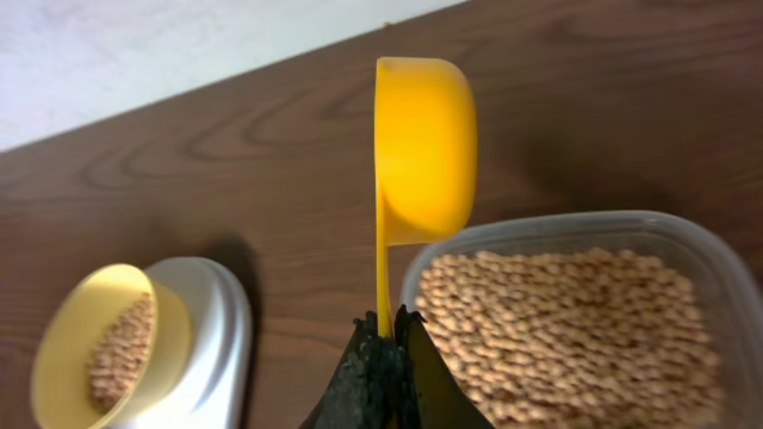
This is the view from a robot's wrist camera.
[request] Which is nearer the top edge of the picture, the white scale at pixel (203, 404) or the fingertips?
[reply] The fingertips are closer to the top edge than the white scale at pixel (203, 404).
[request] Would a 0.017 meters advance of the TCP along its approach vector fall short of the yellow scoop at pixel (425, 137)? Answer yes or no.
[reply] Yes
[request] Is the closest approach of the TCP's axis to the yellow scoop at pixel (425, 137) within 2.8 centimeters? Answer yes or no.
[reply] No
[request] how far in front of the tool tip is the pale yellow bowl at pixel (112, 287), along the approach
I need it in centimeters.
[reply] Estimated 18.5 centimeters.
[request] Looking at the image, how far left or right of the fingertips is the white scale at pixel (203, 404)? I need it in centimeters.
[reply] From here, 13.3 centimeters left.
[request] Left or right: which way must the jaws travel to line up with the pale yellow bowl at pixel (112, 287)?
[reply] Confirmed: left.
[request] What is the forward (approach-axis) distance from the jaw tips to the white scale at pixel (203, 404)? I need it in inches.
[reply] It's 5.1 inches.
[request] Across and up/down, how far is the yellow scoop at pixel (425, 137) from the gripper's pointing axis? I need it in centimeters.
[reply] It's 1.2 centimeters right and 4.7 centimeters up in the gripper's frame.
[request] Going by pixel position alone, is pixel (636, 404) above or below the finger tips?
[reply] In the shot, pixel (636, 404) is below the finger tips.
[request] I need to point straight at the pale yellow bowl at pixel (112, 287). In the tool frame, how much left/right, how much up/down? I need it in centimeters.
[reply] Go 21.7 centimeters left and 11.4 centimeters down.
